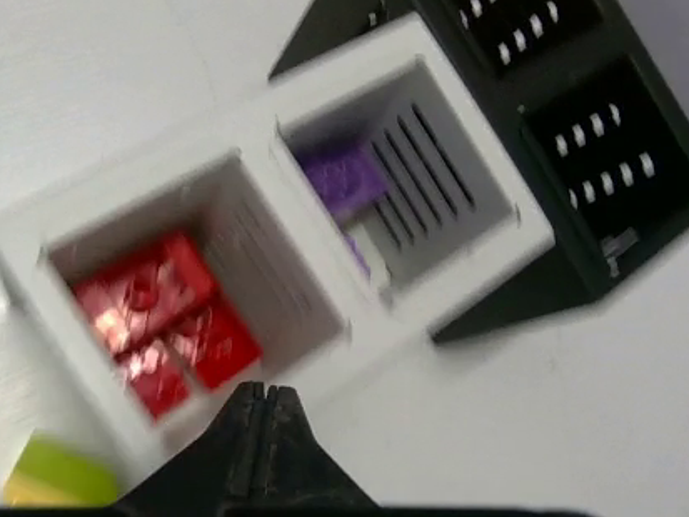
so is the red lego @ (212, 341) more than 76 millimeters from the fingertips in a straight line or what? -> Yep
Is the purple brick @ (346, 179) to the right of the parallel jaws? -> Yep
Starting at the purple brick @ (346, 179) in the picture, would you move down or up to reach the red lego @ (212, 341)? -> Down
